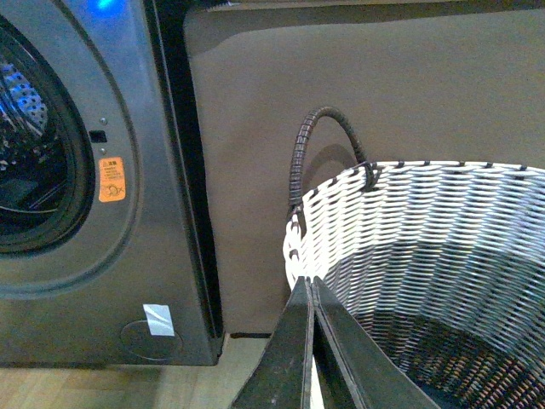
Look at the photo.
Could you figure out which of the dark handle @ (299, 157) and the spot at (111, 172) is farther away? -> Checking the dark handle @ (299, 157) against the spot at (111, 172), the farther from the camera turns out to be the spot at (111, 172).
Of the two, the spot at (385, 56) and the spot at (197, 244), which is closest to the camera? -> Of the spot at (385, 56) and the spot at (197, 244), the lower depth value goes to the spot at (385, 56).
Now find how far the woven basket @ (426, 221) is from the dark handle @ (299, 157). Report lengths in inches. Roughly is fine. -> The woven basket @ (426, 221) lies at a distance from the dark handle @ (299, 157) of about 10 in.
Figure out whether the spot at (320, 301) or the woven basket @ (426, 221) is nearer the camera. -> Of the woven basket @ (426, 221) and the spot at (320, 301), the shallower in depth is the spot at (320, 301).
What's the depth to the spot at (119, 171) (inches)? Roughly is fine. -> The distance from the camera to the spot at (119, 171) is 17 in.
How far is the spot at (56, 249) from where the picture was taken (inches)? Roughly is fine. -> In camera coordinates, the spot at (56, 249) has a depth of 20 in.
Give the 3D distance separating the spot at (197, 244) and the spot at (320, 301). Report lengths in inches. Roughly is fine. -> The actual distance between the spot at (197, 244) and the spot at (320, 301) is close to 17 in.
